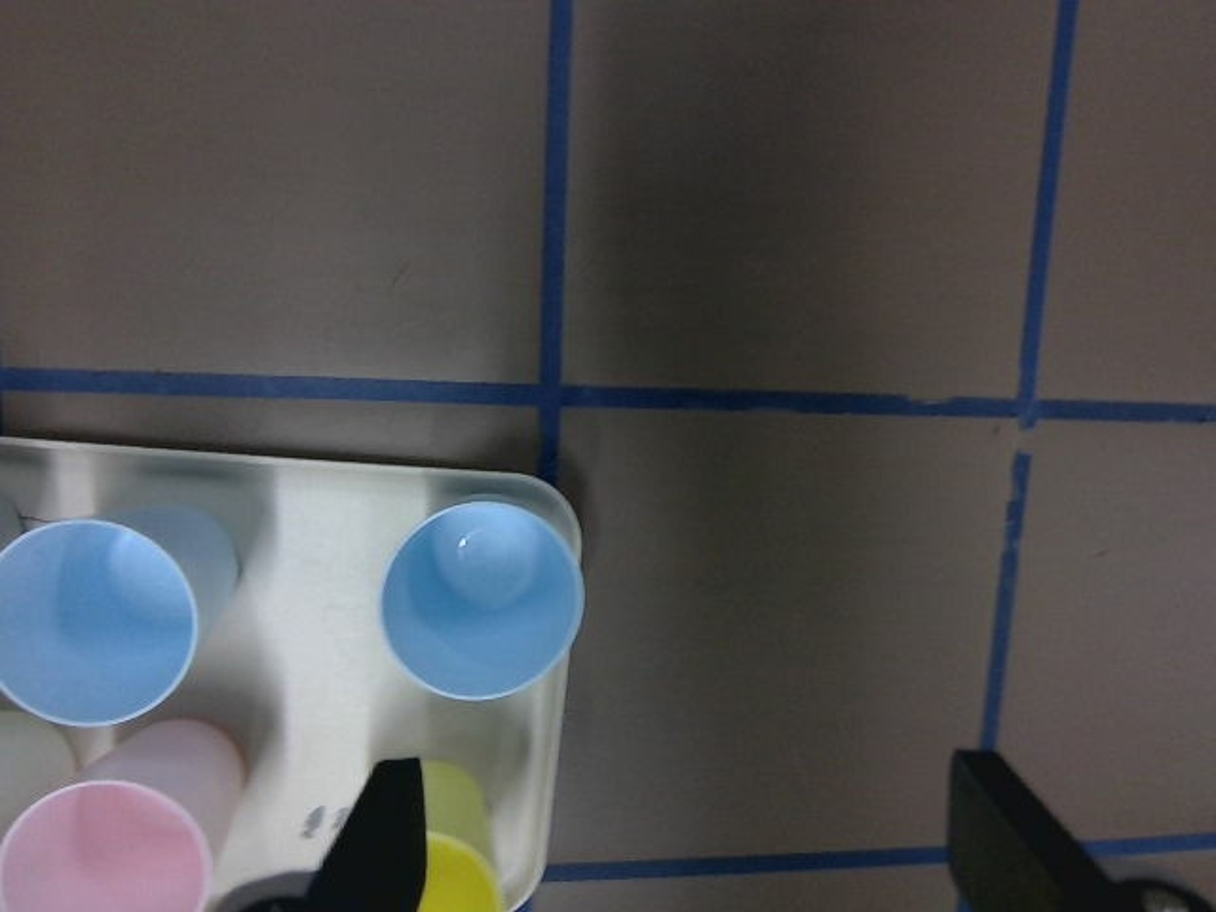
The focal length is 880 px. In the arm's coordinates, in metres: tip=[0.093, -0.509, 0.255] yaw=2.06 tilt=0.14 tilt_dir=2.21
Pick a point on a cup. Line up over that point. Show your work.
Cup: at (111, 599)
Going straight down, the gripper lands at: (567, 534)
Error right in the image ≈ -0.202 m
Error up in the image ≈ -0.019 m
Image right, in the arm's axes = (cos(yaw), sin(yaw)) = (cos(2.06), sin(2.06)) = (-0.470, 0.883)
Image up, in the arm's axes = (-sin(yaw), cos(yaw)) = (-0.883, -0.470)
Move = error right * image right + error up * image up = -0.202 * (-0.470, 0.883) + (-0.019) * (-0.883, -0.470) = (0.112, -0.169) m
Goal = tip + move = (0.093, -0.509) + (0.112, -0.169) = (0.205, -0.678) m
Length of the move = sqrt(0.112^2 + (-0.169)^2) = 0.203 m
Lined up already (within 0.02 m)? 0.203 >= 0.02, so no
